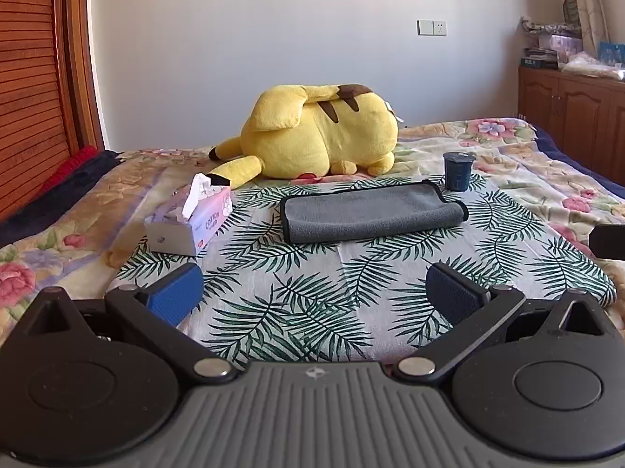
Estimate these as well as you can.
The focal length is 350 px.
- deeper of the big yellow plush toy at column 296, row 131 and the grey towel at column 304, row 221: big yellow plush toy
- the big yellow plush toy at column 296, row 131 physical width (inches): 8.2
